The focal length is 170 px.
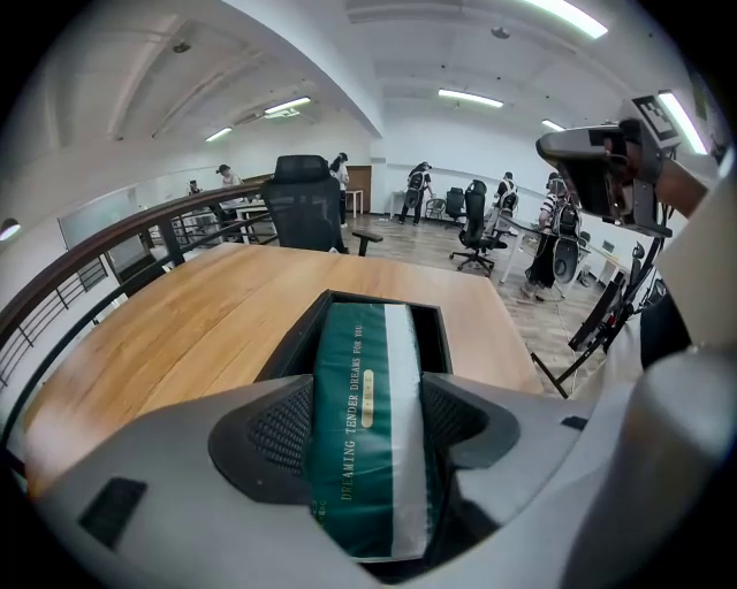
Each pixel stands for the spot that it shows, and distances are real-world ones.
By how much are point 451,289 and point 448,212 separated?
178.79 inches

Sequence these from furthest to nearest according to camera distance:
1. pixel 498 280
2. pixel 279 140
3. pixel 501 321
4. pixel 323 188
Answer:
pixel 279 140, pixel 498 280, pixel 323 188, pixel 501 321

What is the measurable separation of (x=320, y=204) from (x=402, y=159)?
4.093 meters

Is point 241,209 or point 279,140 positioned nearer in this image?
point 241,209

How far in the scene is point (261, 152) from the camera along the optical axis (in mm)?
3983

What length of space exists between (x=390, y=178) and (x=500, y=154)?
2.983 m

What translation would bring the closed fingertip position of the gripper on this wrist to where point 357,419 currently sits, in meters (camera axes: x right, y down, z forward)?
(-0.013, 0.008, -0.038)

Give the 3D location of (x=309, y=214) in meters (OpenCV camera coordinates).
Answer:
(-0.373, -0.486, 1.026)

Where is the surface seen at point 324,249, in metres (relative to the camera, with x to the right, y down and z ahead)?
(-0.307, -0.294, 1.191)

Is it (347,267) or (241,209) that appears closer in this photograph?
(347,267)

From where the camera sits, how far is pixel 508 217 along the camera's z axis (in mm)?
1830

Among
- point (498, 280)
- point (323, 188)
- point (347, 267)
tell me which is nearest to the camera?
point (347, 267)

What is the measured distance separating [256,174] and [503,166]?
7203 millimetres

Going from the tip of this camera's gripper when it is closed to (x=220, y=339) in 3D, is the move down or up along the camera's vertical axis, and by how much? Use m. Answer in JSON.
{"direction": "down", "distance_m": 0.026}

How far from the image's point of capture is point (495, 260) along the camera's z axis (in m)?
2.517

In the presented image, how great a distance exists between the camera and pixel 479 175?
3.530 metres

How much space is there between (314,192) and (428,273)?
0.934 meters

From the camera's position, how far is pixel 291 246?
1039 mm

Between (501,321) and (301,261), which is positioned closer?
(501,321)

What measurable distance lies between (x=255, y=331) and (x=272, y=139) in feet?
20.713

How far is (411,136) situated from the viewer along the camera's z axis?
338.3cm

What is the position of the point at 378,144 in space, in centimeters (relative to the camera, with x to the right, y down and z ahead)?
(27.2, -371.3, 362.7)

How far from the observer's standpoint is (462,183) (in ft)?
12.393

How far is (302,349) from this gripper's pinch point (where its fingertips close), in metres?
0.063

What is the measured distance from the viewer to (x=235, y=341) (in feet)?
0.740

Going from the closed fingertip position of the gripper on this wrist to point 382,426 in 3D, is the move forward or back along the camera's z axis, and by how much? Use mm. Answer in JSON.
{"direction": "back", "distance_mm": 41}

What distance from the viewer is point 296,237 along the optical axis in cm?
103.8
